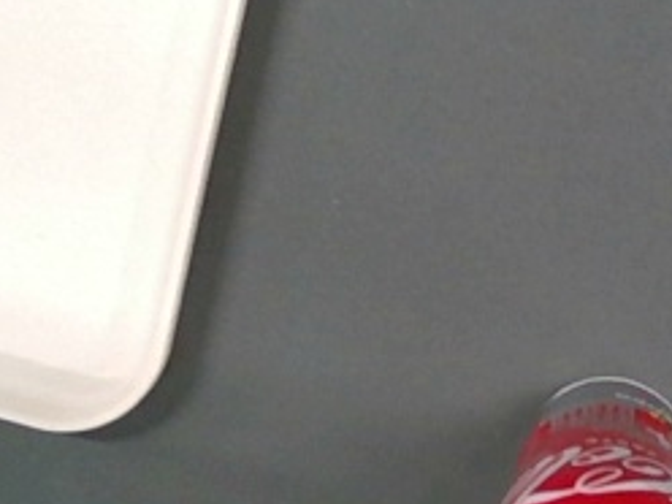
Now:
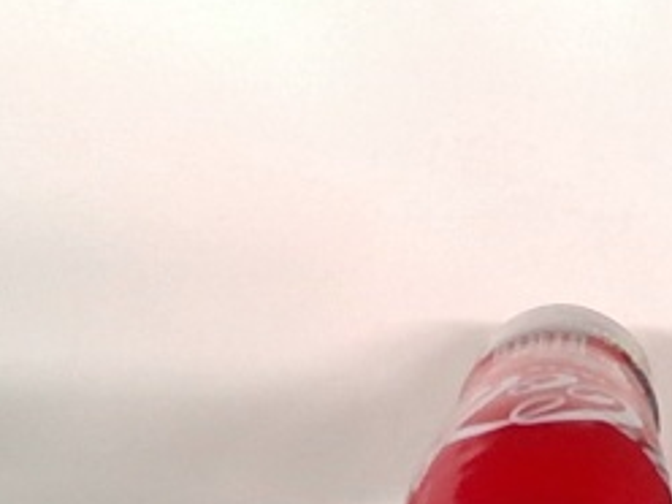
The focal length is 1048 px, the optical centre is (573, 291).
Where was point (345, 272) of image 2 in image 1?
out of view
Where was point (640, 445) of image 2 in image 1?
moved
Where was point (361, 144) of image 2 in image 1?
out of view
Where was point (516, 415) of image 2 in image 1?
moved
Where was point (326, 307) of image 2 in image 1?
out of view
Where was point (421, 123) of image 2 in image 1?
out of view
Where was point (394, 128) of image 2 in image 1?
out of view
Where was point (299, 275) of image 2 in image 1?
out of view
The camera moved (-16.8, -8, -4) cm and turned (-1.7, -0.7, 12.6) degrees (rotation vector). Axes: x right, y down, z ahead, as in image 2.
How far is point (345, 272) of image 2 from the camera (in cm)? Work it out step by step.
Match in image 1: out of view, so can't triangulate
Depth by eye ≈ 35.1 cm
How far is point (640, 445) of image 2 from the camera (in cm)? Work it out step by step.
Match in image 1: it moved, so can't triangulate
Depth by eye ≈ 20.3 cm
